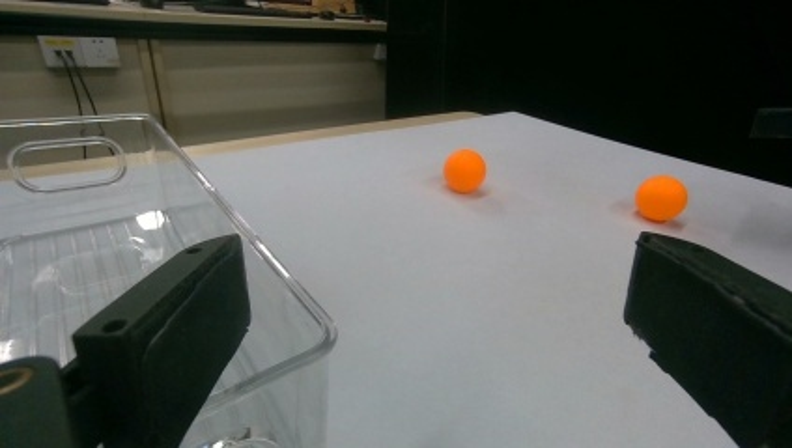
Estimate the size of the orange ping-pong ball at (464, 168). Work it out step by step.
Actual size ≈ 3.9 cm
Edge pixels: (464, 150), (464, 193)
Apparent size = 193 − 150 = 43 px
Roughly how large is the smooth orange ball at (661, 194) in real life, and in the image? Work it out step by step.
Actual size ≈ 3.9 cm
Edge pixels: (661, 176), (661, 221)
Apparent size = 221 − 176 = 45 px
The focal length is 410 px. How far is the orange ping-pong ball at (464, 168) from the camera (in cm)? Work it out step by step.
Distance from the camera = focal length × actual size ÷ apparent size = 410 × 3.9 ÷ 43 = 37.2 cm
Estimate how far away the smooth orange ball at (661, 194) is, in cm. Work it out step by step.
Distance from the camera = focal length × actual size ÷ apparent size = 410 × 3.9 ÷ 45 = 35.5 cm
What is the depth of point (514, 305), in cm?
24.5
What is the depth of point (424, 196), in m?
0.371
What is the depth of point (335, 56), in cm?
168.0
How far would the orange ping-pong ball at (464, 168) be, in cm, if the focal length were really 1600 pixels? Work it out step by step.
Distance from the camera = focal length × actual size ÷ apparent size = 1600 × 3.9 ÷ 43 = 145.1 cm
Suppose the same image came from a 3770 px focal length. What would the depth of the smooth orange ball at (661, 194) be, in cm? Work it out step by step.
Distance from the camera = focal length × actual size ÷ apparent size = 3770 × 3.9 ÷ 45 = 326.7 cm
